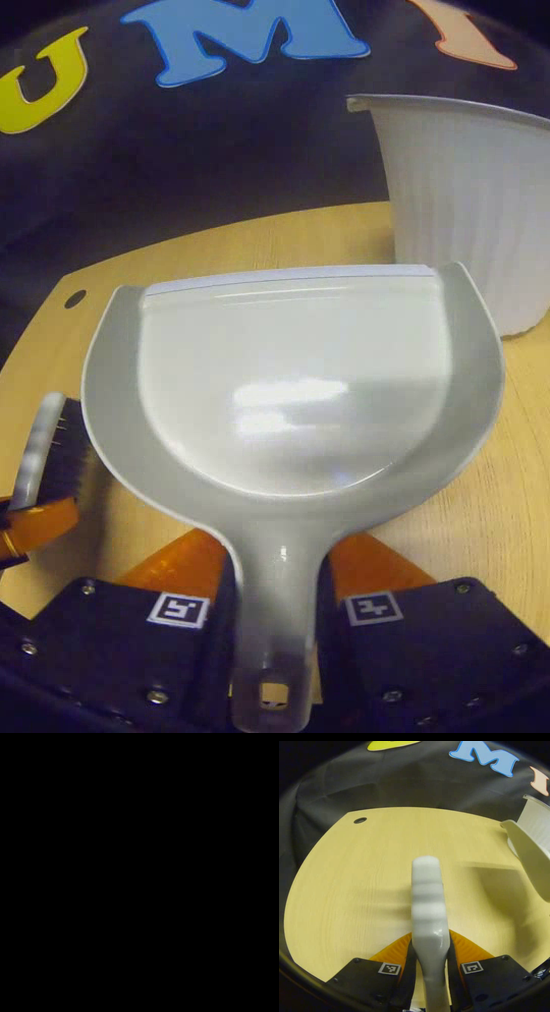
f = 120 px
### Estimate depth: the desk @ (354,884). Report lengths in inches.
About 9.7 inches.

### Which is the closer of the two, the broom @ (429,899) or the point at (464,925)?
The broom @ (429,899).

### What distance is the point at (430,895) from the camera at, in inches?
About 5.0 inches.

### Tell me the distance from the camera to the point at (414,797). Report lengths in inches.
About 17.8 inches.

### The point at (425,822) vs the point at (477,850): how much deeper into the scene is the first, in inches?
About 3.2 inches.

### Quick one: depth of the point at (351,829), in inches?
About 15.0 inches.

